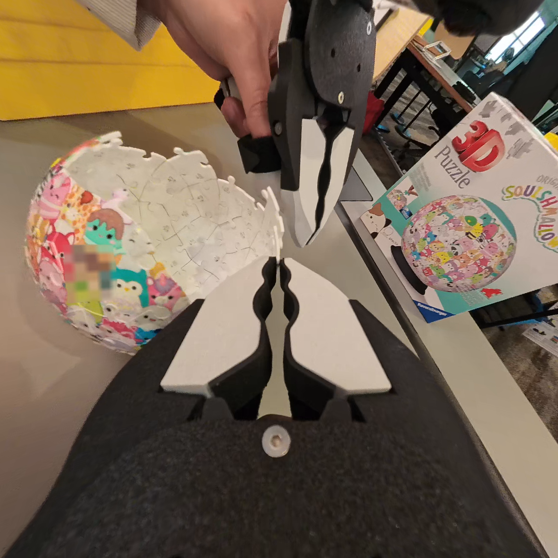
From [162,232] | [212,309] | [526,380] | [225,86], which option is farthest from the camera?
[526,380]

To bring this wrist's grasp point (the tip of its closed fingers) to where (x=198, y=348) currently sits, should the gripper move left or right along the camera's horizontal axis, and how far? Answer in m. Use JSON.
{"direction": "left", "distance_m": 0.025}

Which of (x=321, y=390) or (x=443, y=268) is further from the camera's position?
(x=443, y=268)

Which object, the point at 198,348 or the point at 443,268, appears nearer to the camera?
the point at 198,348

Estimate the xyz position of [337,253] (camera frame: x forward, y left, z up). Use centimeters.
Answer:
(32.2, -8.1, 3.5)

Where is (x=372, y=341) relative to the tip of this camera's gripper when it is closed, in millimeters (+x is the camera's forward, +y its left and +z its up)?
(-66, -31, -31)

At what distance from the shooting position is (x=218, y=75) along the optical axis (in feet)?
0.589

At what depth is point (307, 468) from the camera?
0.045 m

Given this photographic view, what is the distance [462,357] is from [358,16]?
394 mm

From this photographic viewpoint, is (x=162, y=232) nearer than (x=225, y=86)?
Yes

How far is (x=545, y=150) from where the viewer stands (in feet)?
0.700

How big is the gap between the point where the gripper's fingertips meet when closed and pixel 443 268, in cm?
26.6

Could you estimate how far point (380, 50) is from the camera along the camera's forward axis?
0.865 feet

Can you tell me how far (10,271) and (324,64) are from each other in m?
0.243

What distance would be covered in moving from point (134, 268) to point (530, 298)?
7.161ft

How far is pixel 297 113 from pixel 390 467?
158 mm

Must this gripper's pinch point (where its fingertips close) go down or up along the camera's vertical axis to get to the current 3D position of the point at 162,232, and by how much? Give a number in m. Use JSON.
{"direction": "up", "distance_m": 0.023}

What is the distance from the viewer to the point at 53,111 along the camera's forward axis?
22.7cm

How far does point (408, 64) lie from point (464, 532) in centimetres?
293.2

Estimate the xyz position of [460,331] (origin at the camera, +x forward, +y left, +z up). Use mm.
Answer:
(361, -280, -80)

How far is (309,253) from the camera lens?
0.299 meters

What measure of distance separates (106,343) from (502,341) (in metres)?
2.365

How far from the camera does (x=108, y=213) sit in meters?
0.088

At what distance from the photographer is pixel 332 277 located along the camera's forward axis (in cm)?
29.6

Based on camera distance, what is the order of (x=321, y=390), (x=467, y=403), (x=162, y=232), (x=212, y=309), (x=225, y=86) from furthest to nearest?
(x=467, y=403) → (x=225, y=86) → (x=162, y=232) → (x=212, y=309) → (x=321, y=390)

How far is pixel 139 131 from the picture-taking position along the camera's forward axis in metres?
0.270

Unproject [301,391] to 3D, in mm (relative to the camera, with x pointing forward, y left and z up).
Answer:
(72, -7, -35)
